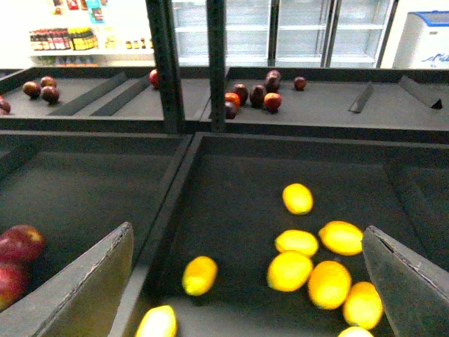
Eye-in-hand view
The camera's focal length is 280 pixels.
The width of one of the lemons is 6.0cm.
From where the picture was taken, the lemons are about 51.4cm away.
